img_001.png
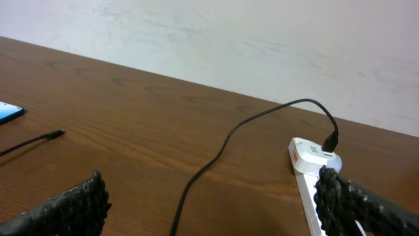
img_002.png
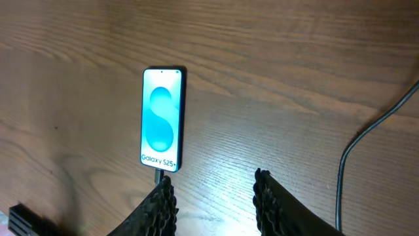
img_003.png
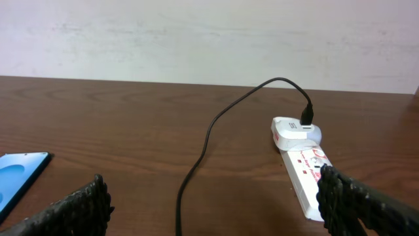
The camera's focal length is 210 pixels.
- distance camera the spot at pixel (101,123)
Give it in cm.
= 43.0
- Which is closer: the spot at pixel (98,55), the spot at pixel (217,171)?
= spot at pixel (217,171)
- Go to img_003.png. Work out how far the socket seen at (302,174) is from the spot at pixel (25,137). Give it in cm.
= 47.9
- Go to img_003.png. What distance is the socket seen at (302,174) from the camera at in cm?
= 28.9
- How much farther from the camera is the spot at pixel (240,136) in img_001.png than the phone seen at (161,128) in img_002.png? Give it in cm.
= 9.9
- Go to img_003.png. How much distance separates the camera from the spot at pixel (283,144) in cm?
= 34.1
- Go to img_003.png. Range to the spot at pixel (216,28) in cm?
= 54.5
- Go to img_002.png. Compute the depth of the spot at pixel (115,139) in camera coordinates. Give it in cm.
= 38.5
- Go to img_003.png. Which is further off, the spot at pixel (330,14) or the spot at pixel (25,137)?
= spot at pixel (330,14)
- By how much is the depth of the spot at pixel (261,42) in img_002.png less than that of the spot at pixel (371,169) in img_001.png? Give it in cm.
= 13.1
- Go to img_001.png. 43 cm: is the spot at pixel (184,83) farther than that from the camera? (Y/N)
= Y
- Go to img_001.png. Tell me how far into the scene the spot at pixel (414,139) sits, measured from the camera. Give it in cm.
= 53.5
